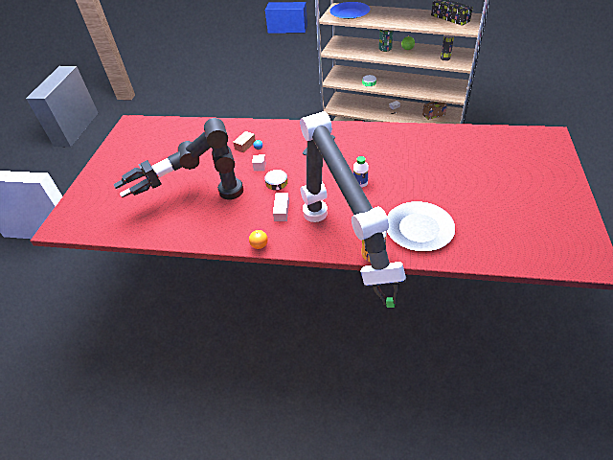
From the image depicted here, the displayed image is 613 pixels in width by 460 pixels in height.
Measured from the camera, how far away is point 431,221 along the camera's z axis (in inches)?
61.26

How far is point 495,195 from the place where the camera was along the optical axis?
162.7 cm

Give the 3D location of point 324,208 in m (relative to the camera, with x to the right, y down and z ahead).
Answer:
(0.061, -0.074, 1.593)

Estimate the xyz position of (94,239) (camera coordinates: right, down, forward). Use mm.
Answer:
(-746, 32, 1621)

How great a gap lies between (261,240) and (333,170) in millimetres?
409

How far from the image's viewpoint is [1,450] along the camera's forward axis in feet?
6.03

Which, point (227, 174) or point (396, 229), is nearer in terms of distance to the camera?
point (396, 229)

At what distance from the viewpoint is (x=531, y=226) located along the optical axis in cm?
151.5

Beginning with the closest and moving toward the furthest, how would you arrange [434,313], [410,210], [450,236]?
[450,236] → [410,210] → [434,313]

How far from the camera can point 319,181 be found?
1.47 metres

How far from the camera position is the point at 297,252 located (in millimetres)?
1511

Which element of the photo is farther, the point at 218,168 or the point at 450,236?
the point at 218,168

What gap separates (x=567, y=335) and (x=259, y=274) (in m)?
1.44

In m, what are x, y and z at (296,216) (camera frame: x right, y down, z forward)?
(-0.035, -0.049, 1.627)

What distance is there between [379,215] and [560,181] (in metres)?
0.91

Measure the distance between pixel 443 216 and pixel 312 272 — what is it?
926mm

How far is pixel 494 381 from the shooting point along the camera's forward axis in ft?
6.18

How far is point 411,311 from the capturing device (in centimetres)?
213.6

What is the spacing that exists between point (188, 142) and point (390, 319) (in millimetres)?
1181

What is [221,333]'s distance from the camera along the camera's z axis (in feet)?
6.98

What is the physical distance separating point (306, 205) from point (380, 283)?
1.696 feet

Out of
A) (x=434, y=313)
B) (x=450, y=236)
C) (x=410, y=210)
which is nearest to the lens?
(x=450, y=236)
